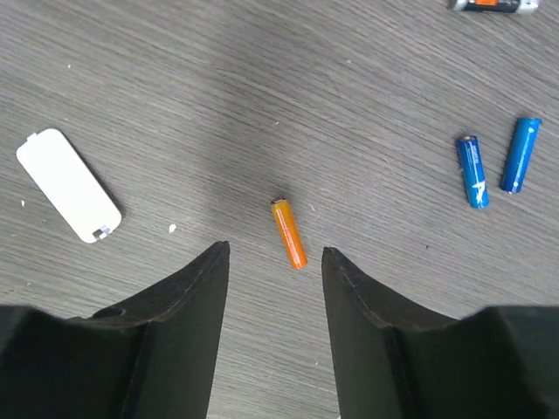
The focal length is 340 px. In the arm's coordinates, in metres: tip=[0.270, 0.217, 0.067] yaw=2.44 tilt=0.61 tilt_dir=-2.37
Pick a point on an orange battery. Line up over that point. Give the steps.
Orange battery: pixel (288, 232)
Spot straight below the gripper: (269, 216)
Gap right in the image ≈ 0.010 m
Gap up in the image ≈ -0.007 m
Image right, in the arm's axes = (cos(yaw), sin(yaw)) = (cos(2.44), sin(2.44)) = (-0.764, 0.645)
Image up, in the arm's axes = (-sin(yaw), cos(yaw)) = (-0.645, -0.764)
Move = gap right × image right + gap up × image up = 0.010 × (-0.764, 0.645) + (-0.007) × (-0.645, -0.764) = (-0.003, 0.012) m
New position = tip + move = (0.270, 0.217) + (-0.003, 0.012) = (0.267, 0.229) m
Distance to move = √((-0.003)² + 0.012²) = 0.012 m
Lined up already (within 0.02 m)? 0.012 < 0.02, so yes
